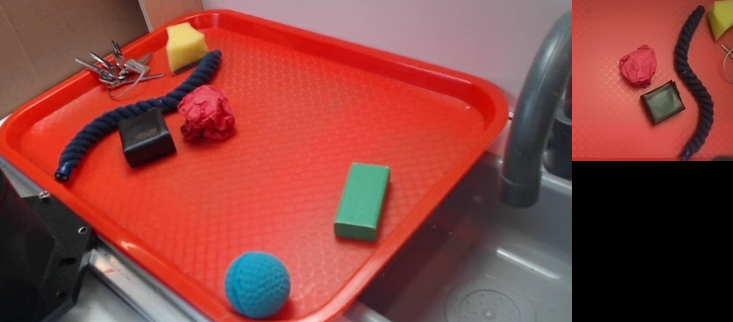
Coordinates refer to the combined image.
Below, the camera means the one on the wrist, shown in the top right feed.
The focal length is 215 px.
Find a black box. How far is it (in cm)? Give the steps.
Position in the image: (663, 102)
Edge pixels: (646, 111), (679, 94)
Span in pixels = √((679 - 646)² + (111 - 94)²) = 37 px
True span ≈ 4.8 cm
Distance = focal length × true span / span in pixels = 215 × 4.8 / 37 = 27.9 cm
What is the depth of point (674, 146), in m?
0.29
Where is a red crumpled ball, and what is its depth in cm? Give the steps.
Position in the image: (639, 65)
Edge pixels: (623, 78), (656, 59)
Span in pixels = √((656 - 623)² + (78 - 59)²) = 38 px
True span ≈ 4.9 cm
Distance = focal length × true span / span in pixels = 215 × 4.9 / 38 = 27.7 cm
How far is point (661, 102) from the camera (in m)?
0.28
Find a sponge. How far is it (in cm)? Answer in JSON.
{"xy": [728, 16], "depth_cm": 28.2}
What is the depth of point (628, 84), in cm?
29.8
